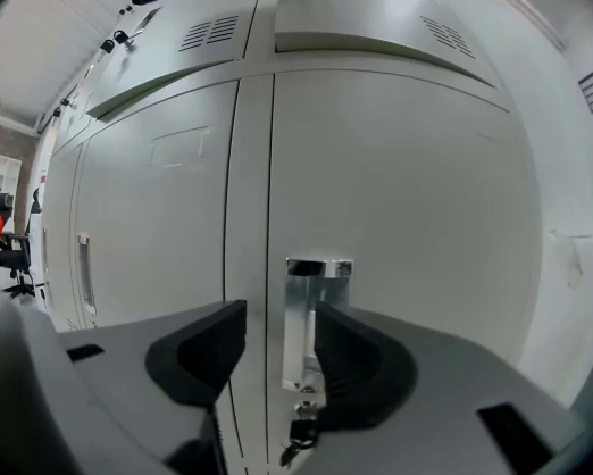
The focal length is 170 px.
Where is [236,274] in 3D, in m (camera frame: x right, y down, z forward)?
(-0.040, 0.025, 0.111)

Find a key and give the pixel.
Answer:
[303, 427]

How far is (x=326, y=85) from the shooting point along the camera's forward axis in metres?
0.101

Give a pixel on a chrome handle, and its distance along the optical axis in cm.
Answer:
[306,318], 10.8 cm

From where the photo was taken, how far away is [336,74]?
100 millimetres

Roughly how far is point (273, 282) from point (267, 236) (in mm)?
30

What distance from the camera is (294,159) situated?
0.346 ft

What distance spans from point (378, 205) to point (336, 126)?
0.197ft

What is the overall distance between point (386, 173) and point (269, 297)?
4.37 inches

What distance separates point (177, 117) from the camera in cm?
11.0

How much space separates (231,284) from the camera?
0.365 feet

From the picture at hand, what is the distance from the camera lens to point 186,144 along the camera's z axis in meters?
0.110

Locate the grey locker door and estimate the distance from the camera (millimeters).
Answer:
(400,190), 101 millimeters

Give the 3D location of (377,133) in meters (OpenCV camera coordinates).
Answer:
(0.058, -0.070, 0.101)

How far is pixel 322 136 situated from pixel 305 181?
0.034 meters

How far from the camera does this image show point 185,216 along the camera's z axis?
0.369 ft

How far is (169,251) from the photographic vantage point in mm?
114
